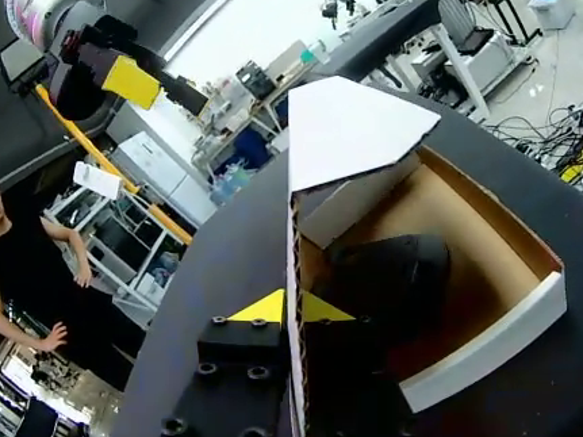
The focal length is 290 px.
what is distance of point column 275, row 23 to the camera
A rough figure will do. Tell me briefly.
Roughly 3.8 meters.
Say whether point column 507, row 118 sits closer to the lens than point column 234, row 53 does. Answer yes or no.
yes
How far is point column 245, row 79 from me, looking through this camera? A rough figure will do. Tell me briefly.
The depth is 4.0 meters.
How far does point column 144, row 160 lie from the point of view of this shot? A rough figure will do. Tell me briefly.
3.8 meters or so.
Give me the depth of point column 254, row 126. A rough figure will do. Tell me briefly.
Looks like 4.5 meters.
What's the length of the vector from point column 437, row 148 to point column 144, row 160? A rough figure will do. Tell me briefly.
That's roughly 4.3 meters.
